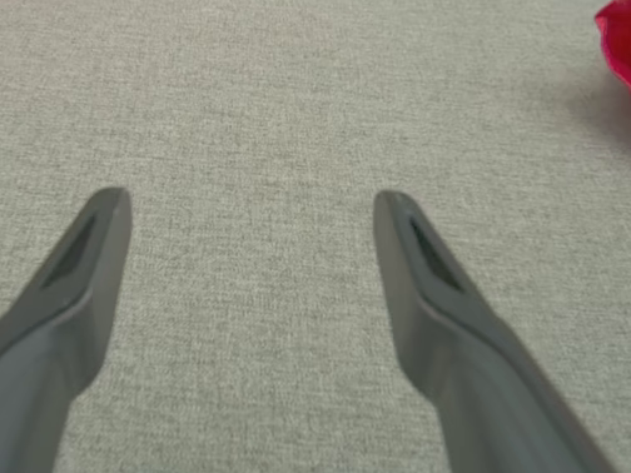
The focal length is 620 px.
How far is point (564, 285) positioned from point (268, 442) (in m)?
0.111

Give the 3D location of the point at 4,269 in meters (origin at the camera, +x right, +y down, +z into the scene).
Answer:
(-0.095, 0.010, 0.177)

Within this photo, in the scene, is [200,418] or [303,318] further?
[303,318]

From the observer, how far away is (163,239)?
7.66 inches

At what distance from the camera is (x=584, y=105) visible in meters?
0.282

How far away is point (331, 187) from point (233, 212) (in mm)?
38

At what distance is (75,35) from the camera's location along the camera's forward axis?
0.259m

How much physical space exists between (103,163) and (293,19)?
135mm

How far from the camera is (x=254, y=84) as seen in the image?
254 millimetres

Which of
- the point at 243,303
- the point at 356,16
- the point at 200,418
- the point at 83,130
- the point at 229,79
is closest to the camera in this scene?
the point at 200,418

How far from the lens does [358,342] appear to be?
186 millimetres

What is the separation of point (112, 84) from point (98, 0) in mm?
73

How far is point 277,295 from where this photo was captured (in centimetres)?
19.0

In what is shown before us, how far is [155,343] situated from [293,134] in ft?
0.333

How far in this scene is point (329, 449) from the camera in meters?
0.168

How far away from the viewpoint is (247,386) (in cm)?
17.3

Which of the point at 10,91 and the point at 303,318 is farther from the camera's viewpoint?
the point at 10,91

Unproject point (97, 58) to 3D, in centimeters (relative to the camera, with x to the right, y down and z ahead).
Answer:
(-9.4, -7.7, 24.9)

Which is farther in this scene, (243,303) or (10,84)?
(10,84)

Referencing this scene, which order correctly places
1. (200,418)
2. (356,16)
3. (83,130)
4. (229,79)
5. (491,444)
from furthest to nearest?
(356,16)
(229,79)
(83,130)
(200,418)
(491,444)

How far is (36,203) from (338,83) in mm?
136

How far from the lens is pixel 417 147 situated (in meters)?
0.244

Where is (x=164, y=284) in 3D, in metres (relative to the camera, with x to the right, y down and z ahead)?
(-0.046, 0.015, 0.185)
